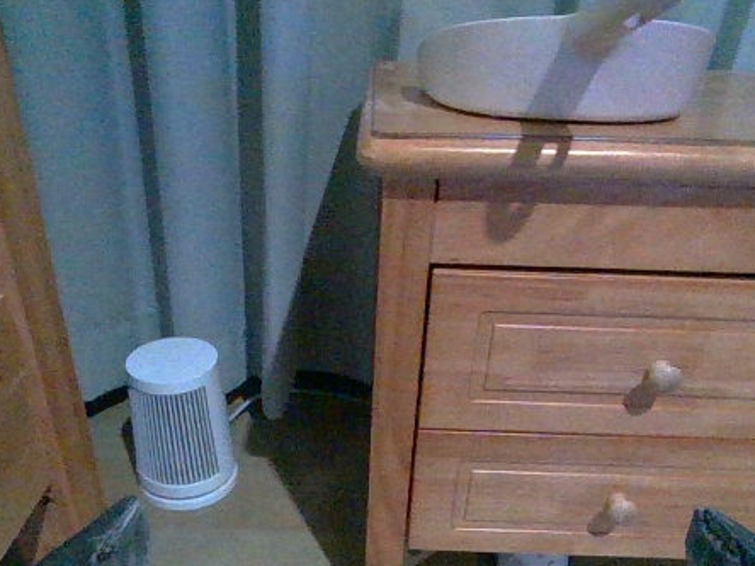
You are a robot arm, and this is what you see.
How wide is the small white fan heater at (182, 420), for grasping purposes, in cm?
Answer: 11.7 centimeters
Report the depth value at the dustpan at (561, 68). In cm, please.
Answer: 45.5 centimeters
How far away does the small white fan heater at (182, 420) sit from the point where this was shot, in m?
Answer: 0.808 meters
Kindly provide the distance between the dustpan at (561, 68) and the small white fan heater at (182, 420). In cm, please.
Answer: 55.6 centimeters
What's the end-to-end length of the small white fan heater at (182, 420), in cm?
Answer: 21.8 centimeters
